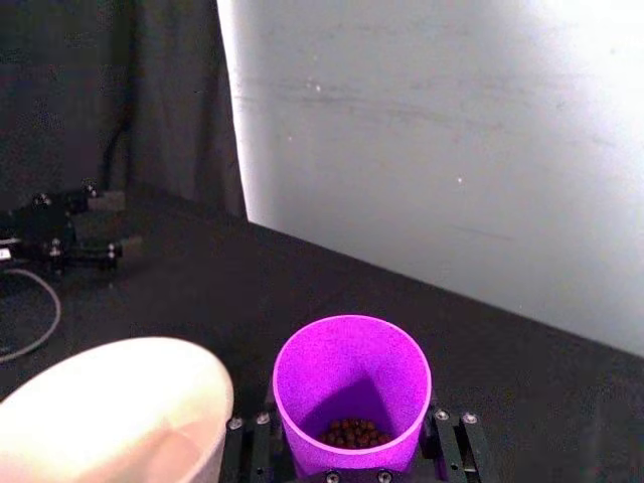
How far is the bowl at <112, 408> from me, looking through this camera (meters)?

The bowl at <112, 408> sits about 0.271 meters away.

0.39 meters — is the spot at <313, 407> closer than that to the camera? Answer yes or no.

Yes

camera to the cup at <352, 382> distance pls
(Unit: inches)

Depth: 6.7 inches.

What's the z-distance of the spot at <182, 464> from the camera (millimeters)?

That's 260 millimeters.

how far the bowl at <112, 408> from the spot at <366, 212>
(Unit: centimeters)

It comes to 66.7 centimeters.

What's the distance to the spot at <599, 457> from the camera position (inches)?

11.0 inches.

